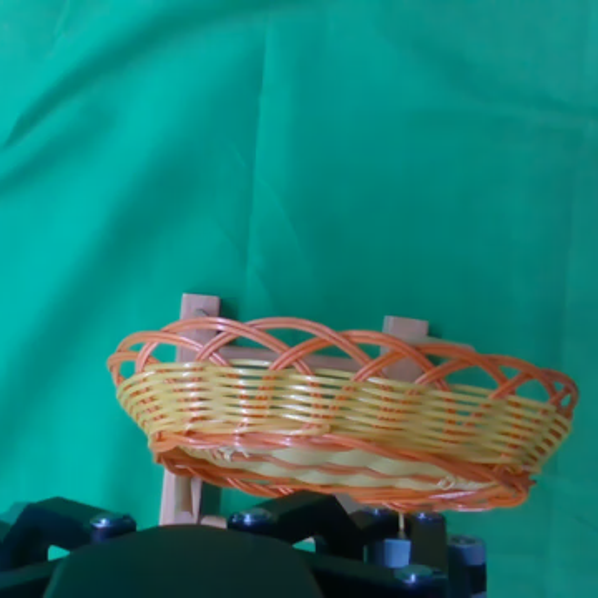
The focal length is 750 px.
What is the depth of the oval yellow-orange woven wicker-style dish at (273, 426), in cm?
31.8
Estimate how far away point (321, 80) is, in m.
0.426
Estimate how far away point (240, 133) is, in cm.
42.5
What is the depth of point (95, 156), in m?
0.424
